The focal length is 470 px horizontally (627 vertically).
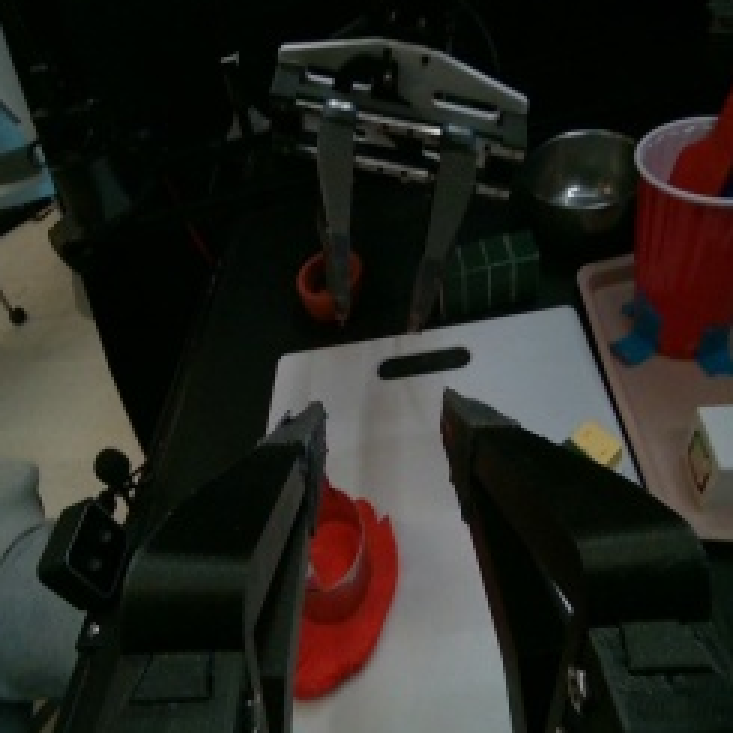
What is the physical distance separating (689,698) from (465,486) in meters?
0.067

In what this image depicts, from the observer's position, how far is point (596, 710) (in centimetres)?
6.9

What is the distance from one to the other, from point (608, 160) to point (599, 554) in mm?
456

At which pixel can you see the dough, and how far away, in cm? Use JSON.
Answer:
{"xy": [363, 635], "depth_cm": 28.0}

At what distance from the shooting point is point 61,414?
4.863ft

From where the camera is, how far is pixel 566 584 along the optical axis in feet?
0.252

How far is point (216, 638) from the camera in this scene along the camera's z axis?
0.230ft

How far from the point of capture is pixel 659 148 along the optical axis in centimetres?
32.8

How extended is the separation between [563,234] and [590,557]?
15.75 inches

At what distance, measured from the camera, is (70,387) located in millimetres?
1557

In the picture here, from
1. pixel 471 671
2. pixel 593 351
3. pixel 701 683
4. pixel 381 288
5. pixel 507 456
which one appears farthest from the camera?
pixel 381 288

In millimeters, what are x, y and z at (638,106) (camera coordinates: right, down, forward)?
(343, -246, 587)

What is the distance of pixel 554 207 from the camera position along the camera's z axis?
1.354 feet

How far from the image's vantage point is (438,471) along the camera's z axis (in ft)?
1.140

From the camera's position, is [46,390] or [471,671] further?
[46,390]

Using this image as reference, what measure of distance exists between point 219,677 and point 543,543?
0.056 meters

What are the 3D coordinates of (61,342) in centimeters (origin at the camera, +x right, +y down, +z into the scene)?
(-114.9, -6.8, 174.2)

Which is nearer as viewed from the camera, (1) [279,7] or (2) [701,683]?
(2) [701,683]
